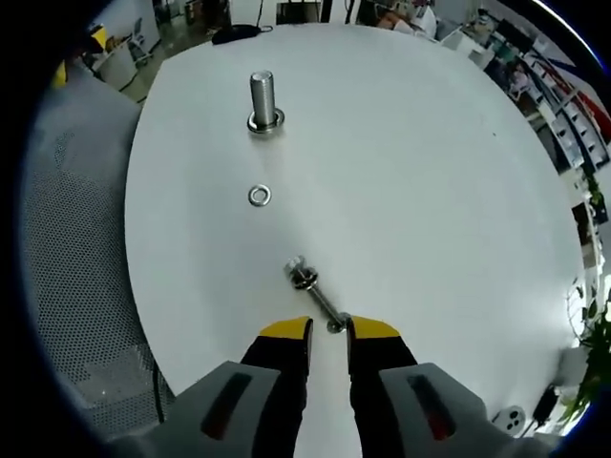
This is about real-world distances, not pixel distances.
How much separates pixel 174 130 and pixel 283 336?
250mm

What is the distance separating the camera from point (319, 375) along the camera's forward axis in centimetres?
12.7

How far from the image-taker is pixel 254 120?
0.164 meters

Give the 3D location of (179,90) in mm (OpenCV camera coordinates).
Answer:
(-217, -218, 198)

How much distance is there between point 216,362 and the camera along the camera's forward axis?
119 mm

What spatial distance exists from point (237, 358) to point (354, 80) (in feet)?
1.145

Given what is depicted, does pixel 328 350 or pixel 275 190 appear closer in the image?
pixel 328 350

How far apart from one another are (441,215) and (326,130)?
0.479 feet

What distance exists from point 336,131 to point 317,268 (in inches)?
5.47

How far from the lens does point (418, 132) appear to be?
21.1 centimetres

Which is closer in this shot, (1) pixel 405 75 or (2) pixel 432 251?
(2) pixel 432 251

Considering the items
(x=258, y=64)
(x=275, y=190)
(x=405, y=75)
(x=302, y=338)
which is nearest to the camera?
(x=302, y=338)

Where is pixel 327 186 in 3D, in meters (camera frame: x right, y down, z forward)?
(0.007, -0.038, 0.171)

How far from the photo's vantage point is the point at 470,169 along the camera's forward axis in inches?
8.21

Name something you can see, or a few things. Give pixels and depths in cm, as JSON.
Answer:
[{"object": "bolt", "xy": [316, 296], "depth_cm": 14.4}]

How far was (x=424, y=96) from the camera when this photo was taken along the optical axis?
0.803 ft

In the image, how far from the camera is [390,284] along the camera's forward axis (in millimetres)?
154

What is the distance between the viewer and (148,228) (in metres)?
0.141
